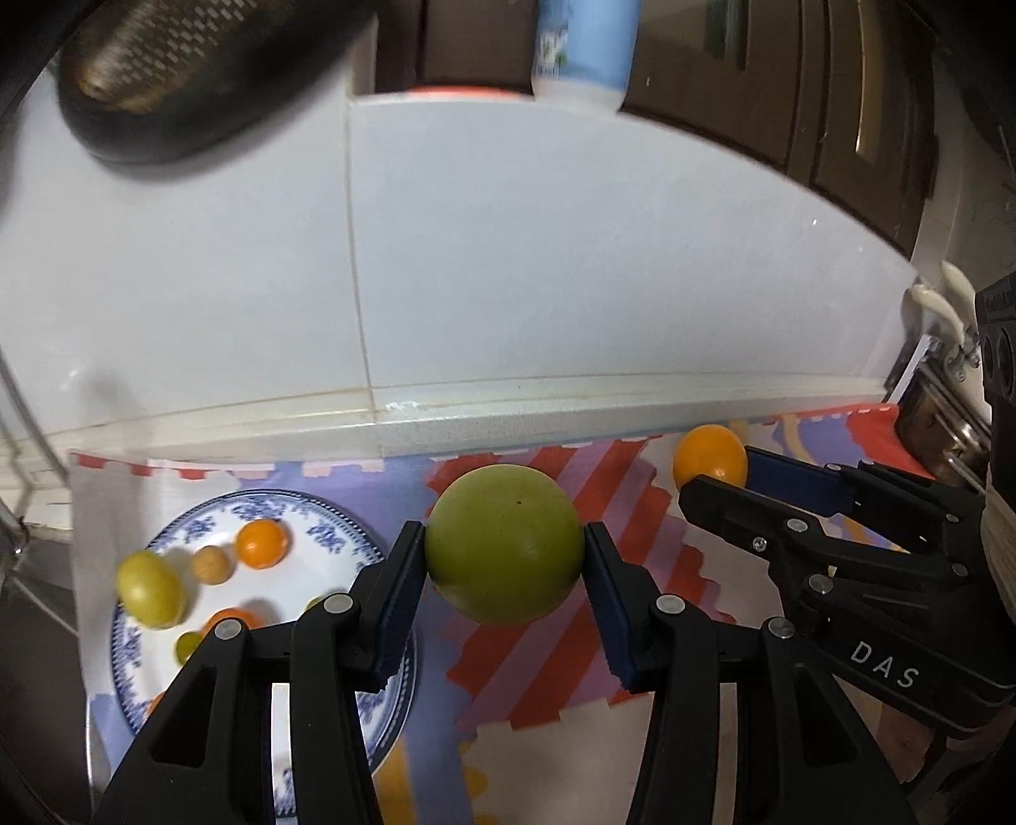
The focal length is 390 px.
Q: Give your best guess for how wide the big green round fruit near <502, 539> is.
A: 4.3 centimeters
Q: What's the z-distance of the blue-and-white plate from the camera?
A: 21.8 centimeters
